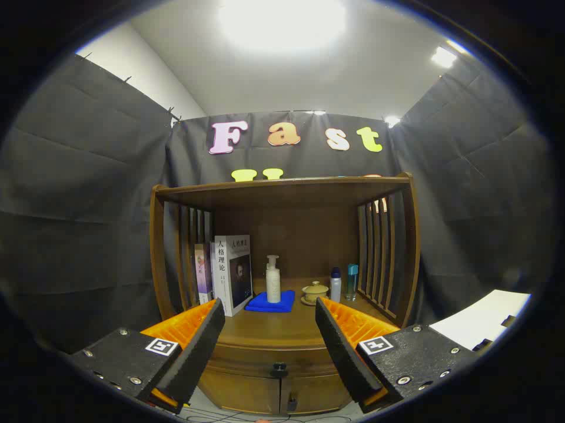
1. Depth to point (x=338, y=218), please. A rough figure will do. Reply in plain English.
Approximately 68 centimetres.
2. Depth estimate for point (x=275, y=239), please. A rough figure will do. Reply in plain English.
Roughly 67 centimetres.
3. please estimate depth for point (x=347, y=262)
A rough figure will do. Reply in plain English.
That's 65 centimetres.
